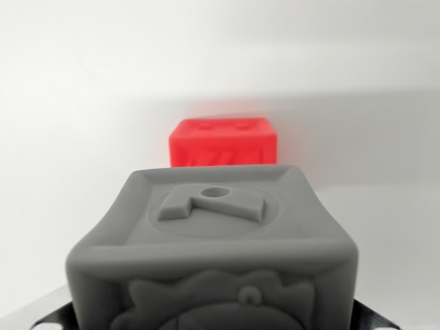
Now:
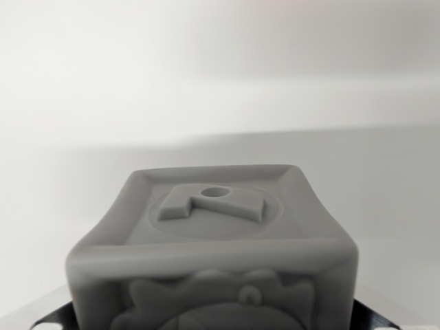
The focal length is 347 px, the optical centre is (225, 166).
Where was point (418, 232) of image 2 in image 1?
out of view
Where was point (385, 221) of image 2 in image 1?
out of view
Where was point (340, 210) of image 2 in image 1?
out of view
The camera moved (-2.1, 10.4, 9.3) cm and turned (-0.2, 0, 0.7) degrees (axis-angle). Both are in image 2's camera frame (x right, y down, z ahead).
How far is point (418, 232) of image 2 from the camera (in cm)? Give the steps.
In image 1: out of view, so can't triangulate
Depth by eye ≈ 17.5 cm
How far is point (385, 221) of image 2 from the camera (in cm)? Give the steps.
In image 1: out of view, so can't triangulate
Depth by eye ≈ 17.3 cm
